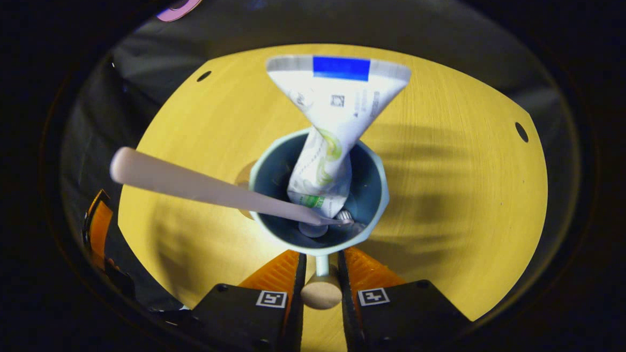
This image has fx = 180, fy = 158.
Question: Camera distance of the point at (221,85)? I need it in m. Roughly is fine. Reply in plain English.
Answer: Judging by eye, the point at (221,85) is 0.31m from the camera.

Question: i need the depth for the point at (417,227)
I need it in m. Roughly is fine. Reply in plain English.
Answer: In this image, the depth of the point at (417,227) is roughly 0.16m.

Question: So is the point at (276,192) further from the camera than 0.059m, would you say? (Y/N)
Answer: Y

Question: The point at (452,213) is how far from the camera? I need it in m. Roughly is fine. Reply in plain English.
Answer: The point at (452,213) appears at a camera distance of 0.15m.

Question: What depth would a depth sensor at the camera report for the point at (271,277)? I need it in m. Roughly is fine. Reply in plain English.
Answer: The photo places the point at (271,277) at a depth of 0.08m.

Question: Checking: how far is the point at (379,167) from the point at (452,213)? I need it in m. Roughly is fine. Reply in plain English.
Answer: Taking depth into account, the point at (379,167) and the point at (452,213) are 0.16m apart.

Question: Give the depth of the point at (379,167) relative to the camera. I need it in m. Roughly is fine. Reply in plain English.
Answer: The distance between the lens and the point at (379,167) is 0.08m.

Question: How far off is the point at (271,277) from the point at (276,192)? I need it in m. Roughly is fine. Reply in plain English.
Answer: Going straight from the point at (276,192) to the point at (271,277) covers 0.06m.

